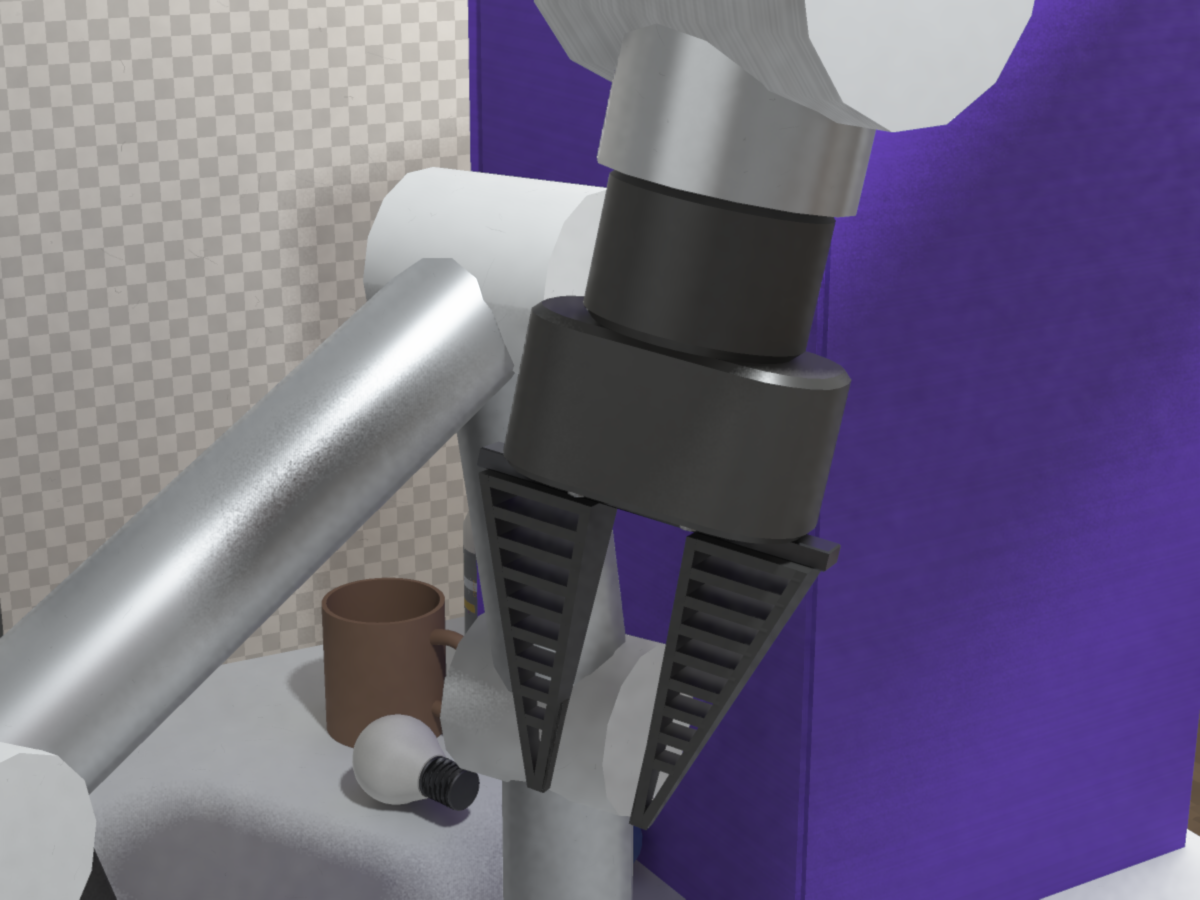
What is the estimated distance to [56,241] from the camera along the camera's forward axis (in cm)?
154.2

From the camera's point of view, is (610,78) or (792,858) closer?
(610,78)

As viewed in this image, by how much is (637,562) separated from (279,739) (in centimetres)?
32.1

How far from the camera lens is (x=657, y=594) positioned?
3.568 feet

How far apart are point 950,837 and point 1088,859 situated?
11.0 cm

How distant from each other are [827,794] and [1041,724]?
14.1cm

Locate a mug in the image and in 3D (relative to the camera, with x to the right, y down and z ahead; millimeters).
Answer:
(383, 654), at (-133, 125, 1260)

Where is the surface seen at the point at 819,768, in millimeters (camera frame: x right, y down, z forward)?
(107, 155, 1000)

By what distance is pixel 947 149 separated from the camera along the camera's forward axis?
3.072 ft

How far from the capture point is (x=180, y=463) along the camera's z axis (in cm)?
163.9

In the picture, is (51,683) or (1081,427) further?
(1081,427)

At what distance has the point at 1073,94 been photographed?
96.8 centimetres

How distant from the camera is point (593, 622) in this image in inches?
33.31

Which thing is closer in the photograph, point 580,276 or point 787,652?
point 580,276

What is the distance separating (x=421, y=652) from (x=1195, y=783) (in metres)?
1.774

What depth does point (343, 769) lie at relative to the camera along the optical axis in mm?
1257

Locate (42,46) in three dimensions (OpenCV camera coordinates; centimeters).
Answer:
(-40.6, -29.4, 149.7)

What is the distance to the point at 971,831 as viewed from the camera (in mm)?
1071
